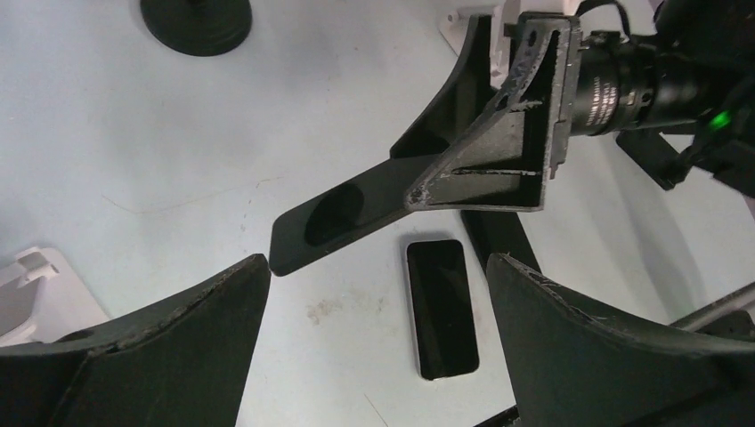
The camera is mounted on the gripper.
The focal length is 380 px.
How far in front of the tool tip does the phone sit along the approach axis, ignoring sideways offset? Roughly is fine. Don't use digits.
Thirteen centimetres.
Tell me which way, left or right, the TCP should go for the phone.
Right.
